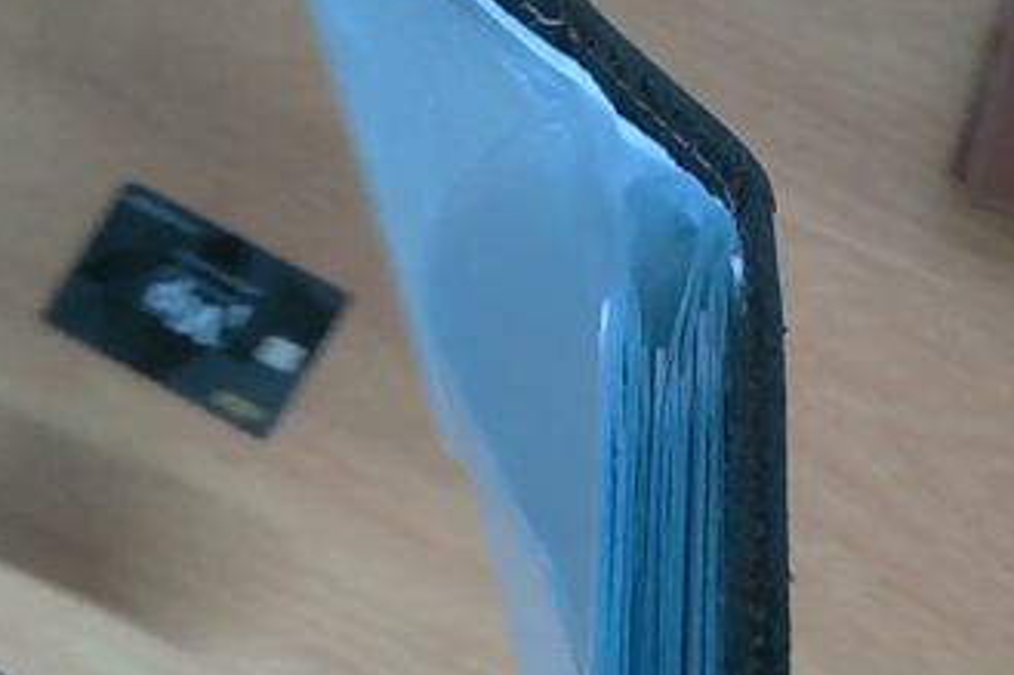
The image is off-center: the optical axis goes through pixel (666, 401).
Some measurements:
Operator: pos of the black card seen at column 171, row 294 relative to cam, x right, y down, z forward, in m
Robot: (-0.157, -0.034, 0.382)
